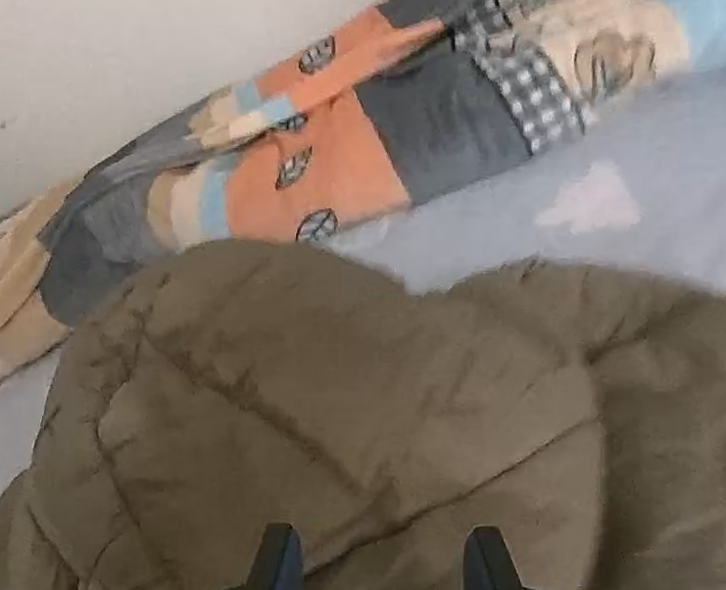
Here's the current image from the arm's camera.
Quick one: depth of the spot at <36, 151> (mm)? Just the number. Answer: 1053
Check whether the spot at <645, 252> lies at a greater depth than the spot at <196, 421>. Answer: Yep
From the camera's point of view, is the spot at <328, 330> or the spot at <225, 33> farther away? Answer: spot at <225, 33>
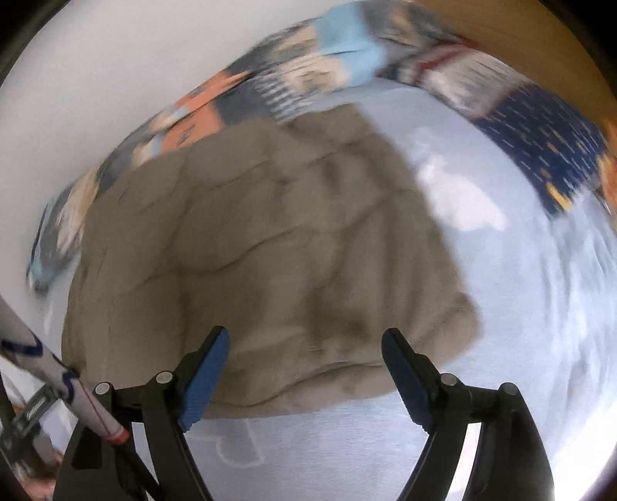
Quick one: depth of the spot at <371, 85> (mm)? Just the number. Answer: 481
Check whether the spot at <316, 88> lies at a greater depth than the spot at <395, 197>. Answer: Yep
From the camera's point of view, is the spot at <184, 88> or the spot at <217, 199> farther away? Answer: spot at <184, 88>
